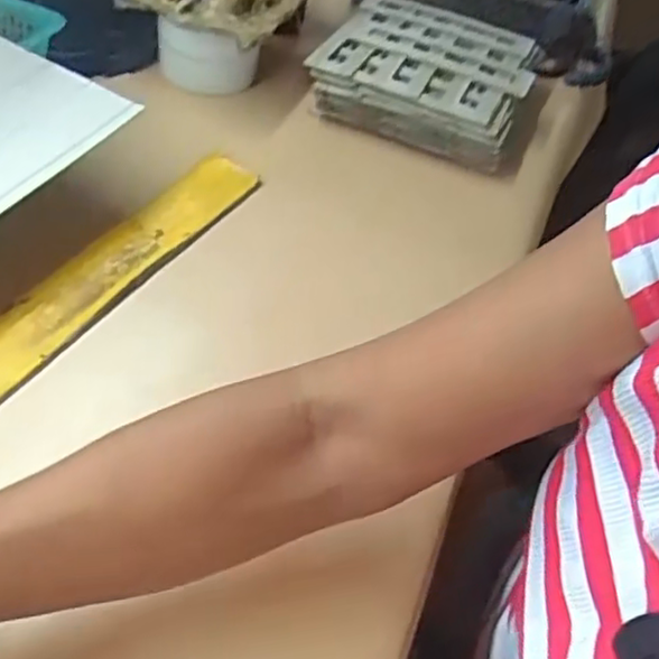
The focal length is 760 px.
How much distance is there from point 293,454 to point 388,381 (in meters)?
0.050

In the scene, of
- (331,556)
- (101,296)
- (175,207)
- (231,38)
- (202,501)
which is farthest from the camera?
(231,38)

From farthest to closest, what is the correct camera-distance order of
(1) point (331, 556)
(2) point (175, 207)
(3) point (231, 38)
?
(3) point (231, 38)
(2) point (175, 207)
(1) point (331, 556)

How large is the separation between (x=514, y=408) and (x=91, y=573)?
0.175m

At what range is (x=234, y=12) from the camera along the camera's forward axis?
1.921ft

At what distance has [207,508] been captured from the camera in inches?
12.11

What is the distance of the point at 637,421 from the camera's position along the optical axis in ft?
0.861

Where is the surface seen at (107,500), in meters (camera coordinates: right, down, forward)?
(-0.086, 0.066, 0.293)

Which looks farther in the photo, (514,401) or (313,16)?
(313,16)

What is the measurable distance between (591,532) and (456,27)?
528 millimetres

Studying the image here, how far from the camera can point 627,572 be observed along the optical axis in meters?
0.269

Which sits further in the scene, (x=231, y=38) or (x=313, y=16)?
(x=313, y=16)

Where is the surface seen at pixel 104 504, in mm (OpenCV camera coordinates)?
(-87, 68, 293)

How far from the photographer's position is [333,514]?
332 millimetres

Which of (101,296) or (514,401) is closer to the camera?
(514,401)

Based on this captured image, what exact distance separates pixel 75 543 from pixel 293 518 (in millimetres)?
88

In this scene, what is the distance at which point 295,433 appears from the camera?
314 mm

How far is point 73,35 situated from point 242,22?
145 millimetres

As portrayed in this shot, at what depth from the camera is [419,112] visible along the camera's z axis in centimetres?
60.3

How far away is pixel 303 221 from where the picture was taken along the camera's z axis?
568 millimetres

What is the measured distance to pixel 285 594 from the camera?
37.5 cm

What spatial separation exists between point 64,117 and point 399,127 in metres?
0.257

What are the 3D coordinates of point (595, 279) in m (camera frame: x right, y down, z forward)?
(0.092, -0.017, 0.266)
